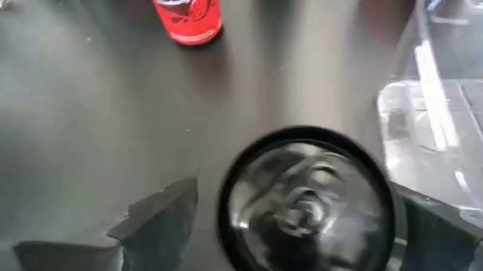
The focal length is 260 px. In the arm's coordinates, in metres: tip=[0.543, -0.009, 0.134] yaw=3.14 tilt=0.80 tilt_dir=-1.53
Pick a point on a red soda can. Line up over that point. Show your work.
Red soda can: at (190, 17)
Going straight down, the gripper lands at: (284, 189)
Offset right in the image ≈ -0.084 m
Offset up in the image ≈ 0.200 m
Image right, in the arm's axes = (cos(yaw), sin(yaw)) = (cos(3.14), sin(3.14)) = (-1.000, 0.002)
Image up, in the arm's axes = (-sin(yaw), cos(yaw)) = (-0.002, -1.000)
Move = offset right × image right + offset up × image up = -0.084 × (-1.000, 0.002) + 0.200 × (-0.002, -1.000) = (0.084, -0.200) m
Goal = tip + move = (0.543, -0.009) + (0.084, -0.200) = (0.627, -0.209) m
Distance to move = √(0.084² + (-0.200)²) = 0.217 m
Already lined up (within 0.02 m)? 0.217 ≥ 0.02, so no
